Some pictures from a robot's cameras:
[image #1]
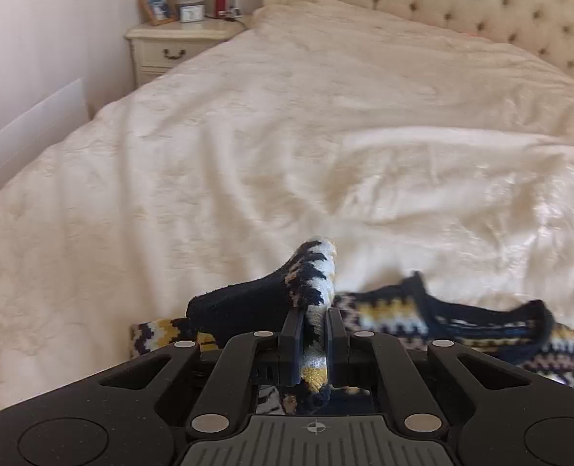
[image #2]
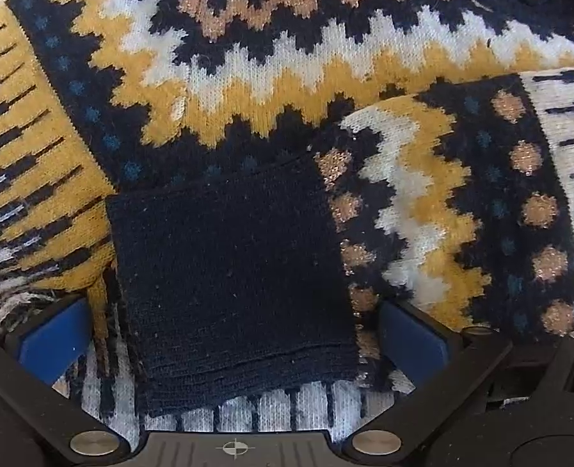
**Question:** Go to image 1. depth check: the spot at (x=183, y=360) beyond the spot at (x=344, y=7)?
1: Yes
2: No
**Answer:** 2

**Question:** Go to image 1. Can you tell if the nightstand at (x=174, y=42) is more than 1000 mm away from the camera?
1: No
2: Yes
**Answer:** 2

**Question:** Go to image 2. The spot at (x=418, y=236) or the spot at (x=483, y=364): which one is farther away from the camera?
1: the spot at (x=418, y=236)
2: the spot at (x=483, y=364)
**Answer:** 1

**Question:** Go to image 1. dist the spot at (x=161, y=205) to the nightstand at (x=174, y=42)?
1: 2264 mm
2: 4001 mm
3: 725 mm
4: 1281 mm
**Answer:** 4

